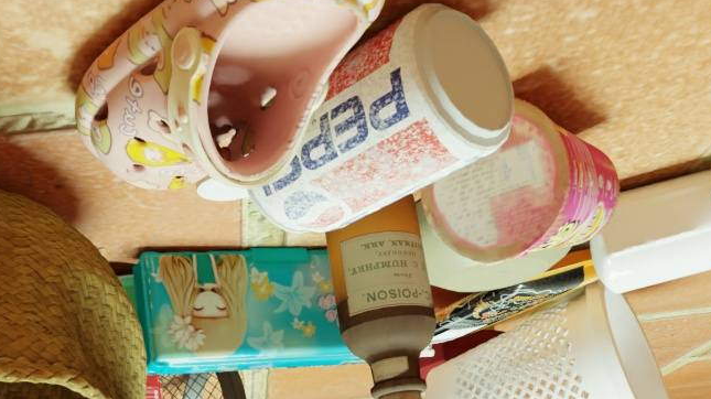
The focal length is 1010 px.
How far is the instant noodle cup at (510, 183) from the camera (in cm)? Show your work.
Edge pixels: (462, 256), (585, 141)
True span ≈ 10.5 cm
Span in pixels = √((585 - 462)² + (256 - 141)²) = 168 px
Depth = focal length · true span / span in pixels = 1010 · 10.5 / 168 = 63.1 cm
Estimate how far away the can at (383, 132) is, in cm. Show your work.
Edge pixels: (260, 211), (498, 50)
True span ≈ 14.9 cm
Span in pixels = √((498 - 260)² + (211 - 50)²) = 287 px
Depth = focal length · true span / span in pixels = 1010 · 14.9 / 287 = 52.4 cm
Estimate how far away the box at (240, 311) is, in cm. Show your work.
Edge pixels: (122, 279), (360, 362)
True span ≈ 20.0 cm
Span in pixels = √((360 - 122)² + (362 - 279)²) = 252 px
Depth = focal length · true span / span in pixels = 1010 · 20.0 / 252 = 80.2 cm
